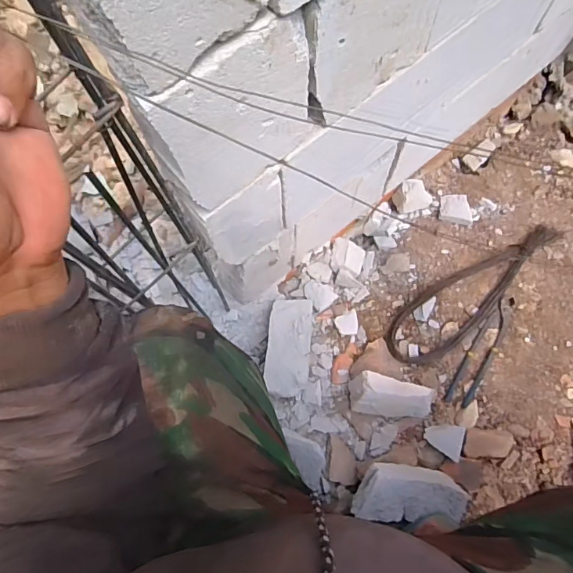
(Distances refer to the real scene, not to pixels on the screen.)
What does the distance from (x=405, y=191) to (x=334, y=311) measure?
317mm

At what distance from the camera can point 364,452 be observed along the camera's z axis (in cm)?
82.0

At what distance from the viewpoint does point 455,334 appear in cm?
88.9

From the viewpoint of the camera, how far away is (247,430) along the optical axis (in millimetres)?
468

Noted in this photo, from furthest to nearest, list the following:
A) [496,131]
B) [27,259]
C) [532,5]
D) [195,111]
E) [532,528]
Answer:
[496,131] > [532,5] > [532,528] > [195,111] > [27,259]

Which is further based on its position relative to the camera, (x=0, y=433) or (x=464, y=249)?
(x=464, y=249)

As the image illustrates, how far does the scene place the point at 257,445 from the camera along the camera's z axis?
0.468 metres

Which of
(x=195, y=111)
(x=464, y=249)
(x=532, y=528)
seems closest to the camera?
(x=195, y=111)

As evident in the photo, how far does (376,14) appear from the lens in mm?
471

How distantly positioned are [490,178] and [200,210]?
80.0cm

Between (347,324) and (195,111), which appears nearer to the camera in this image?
(195,111)

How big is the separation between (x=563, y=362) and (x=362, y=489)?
477mm

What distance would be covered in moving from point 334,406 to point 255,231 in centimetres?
36.8

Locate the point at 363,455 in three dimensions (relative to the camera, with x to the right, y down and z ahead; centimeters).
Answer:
(13.7, 30.2, 81.8)

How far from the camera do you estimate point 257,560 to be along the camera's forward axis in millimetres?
299

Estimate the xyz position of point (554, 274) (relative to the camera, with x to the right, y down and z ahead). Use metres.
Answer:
(0.536, -0.024, 0.917)

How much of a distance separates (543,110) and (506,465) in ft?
2.854

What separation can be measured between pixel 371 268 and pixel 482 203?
301 mm

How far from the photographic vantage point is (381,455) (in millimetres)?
796

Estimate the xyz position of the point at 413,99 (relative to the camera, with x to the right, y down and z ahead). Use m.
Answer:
(0.196, -0.289, 0.706)

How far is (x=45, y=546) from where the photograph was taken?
265 mm

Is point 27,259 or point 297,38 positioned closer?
point 27,259

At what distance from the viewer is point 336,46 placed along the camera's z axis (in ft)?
1.531
